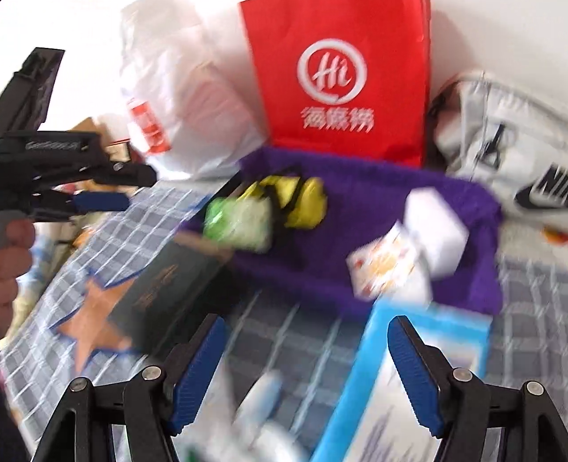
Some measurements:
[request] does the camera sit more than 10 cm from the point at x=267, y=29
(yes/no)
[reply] Yes
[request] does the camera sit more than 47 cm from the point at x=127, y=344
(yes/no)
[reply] No
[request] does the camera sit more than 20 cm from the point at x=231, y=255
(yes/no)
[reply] Yes
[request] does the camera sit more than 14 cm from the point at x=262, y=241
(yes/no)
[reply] Yes
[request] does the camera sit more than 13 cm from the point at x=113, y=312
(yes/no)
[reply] Yes
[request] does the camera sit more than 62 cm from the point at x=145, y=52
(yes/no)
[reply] No
